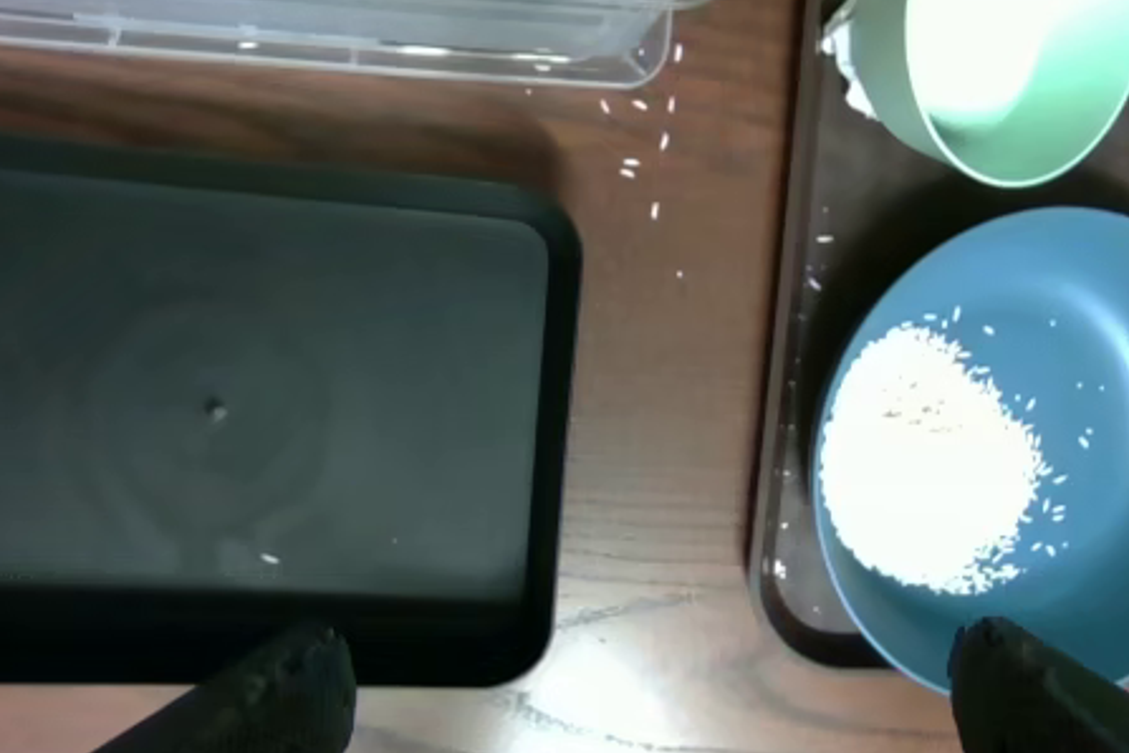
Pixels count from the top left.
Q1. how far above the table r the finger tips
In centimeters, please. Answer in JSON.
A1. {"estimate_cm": 24.3}

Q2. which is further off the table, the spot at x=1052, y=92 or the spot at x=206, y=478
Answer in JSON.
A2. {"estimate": "spot at x=1052, y=92"}

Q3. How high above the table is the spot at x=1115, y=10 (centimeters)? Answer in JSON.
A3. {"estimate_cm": 3.7}

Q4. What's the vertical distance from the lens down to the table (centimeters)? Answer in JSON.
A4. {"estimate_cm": 33.3}

